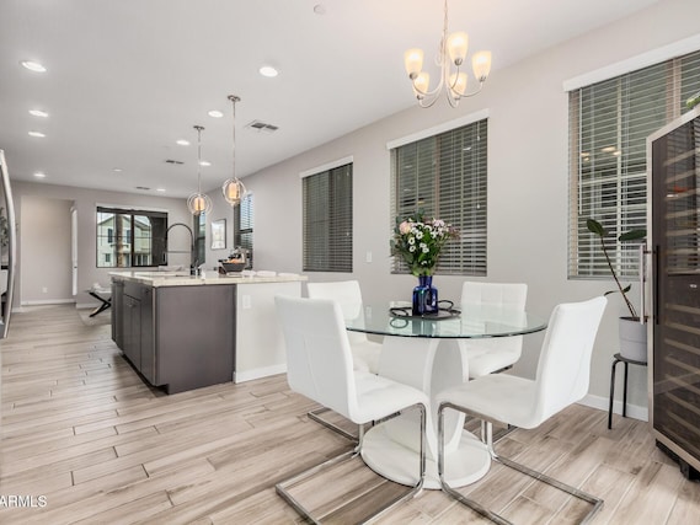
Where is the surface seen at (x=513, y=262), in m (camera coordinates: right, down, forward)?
(1.38, 0.00, 3.20)

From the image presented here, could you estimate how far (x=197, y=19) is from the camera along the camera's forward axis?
2596 millimetres

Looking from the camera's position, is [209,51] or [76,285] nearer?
[209,51]

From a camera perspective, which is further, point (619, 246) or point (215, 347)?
point (215, 347)

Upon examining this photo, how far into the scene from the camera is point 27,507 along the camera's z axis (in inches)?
65.4

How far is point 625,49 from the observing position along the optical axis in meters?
2.60

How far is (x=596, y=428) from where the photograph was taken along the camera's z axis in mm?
2425

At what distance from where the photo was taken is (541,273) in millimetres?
3019

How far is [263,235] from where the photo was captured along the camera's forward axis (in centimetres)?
679

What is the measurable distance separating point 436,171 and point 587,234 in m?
1.58

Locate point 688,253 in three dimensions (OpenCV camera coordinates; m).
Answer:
(1.68, -0.04, 1.88)

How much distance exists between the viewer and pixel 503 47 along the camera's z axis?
295 cm

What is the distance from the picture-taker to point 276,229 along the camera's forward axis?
21.2ft

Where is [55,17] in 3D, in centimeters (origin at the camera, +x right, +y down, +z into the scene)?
(-197, -164, 257)

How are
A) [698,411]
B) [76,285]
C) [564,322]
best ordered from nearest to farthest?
1. [564,322]
2. [698,411]
3. [76,285]

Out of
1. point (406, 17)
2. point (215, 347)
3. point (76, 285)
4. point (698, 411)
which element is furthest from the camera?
point (76, 285)

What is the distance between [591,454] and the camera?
2.10m

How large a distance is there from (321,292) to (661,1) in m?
2.92

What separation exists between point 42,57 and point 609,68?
14.1 ft

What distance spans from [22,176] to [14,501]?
7949 millimetres

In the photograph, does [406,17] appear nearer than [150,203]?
Yes

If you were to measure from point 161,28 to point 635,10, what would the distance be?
323 centimetres

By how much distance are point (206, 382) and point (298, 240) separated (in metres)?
3.06
